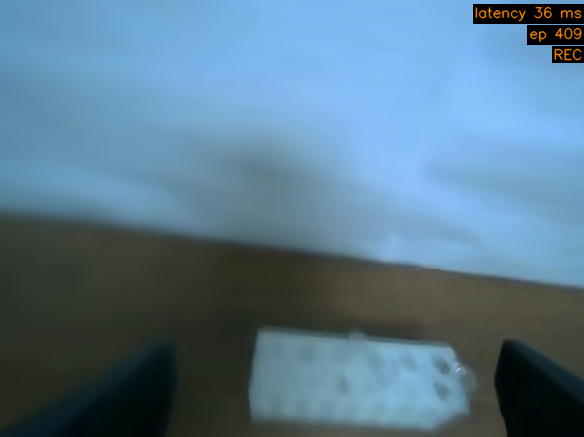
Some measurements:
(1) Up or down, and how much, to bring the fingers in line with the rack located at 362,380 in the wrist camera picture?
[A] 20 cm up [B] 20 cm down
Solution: B
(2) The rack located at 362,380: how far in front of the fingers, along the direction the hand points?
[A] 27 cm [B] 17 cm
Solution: B
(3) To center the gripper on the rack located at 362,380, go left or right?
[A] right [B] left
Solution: A
